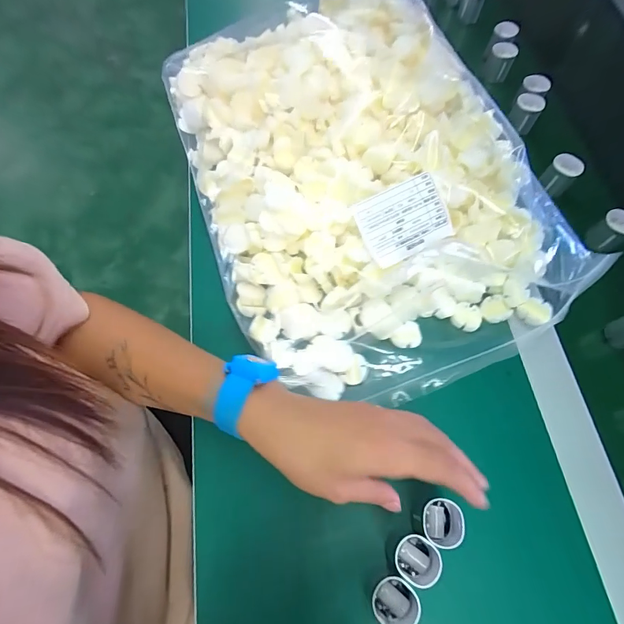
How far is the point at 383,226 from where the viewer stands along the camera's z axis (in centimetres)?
31.8

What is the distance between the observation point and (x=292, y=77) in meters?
0.37

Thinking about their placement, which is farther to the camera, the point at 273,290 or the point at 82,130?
the point at 82,130

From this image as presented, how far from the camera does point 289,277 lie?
0.34m

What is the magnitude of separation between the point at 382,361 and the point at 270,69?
1.009ft

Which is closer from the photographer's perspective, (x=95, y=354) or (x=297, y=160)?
(x=95, y=354)

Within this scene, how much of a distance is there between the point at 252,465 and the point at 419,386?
15.5 cm

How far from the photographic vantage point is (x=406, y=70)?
356 mm

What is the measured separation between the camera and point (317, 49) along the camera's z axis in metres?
0.37

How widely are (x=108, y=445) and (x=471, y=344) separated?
0.966 feet

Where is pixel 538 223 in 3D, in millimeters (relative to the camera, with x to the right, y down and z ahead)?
(207, -81, 346)

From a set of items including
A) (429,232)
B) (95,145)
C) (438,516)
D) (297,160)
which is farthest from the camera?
(95,145)

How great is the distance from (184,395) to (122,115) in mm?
1804

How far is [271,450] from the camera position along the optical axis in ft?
0.77

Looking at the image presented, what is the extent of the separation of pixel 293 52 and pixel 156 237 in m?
1.11

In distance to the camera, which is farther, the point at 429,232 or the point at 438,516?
the point at 429,232

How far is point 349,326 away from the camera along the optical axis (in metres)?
0.33

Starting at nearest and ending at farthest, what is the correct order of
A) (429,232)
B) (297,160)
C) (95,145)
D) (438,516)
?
(438,516)
(429,232)
(297,160)
(95,145)

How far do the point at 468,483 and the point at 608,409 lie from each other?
23.6cm

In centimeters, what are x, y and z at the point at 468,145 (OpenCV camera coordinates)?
(14.7, -15.7, 35.5)

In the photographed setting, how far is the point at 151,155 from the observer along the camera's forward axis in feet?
4.60

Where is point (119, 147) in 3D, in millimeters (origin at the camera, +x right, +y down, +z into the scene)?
(-756, -647, 1486)

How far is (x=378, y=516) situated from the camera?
29.1 cm
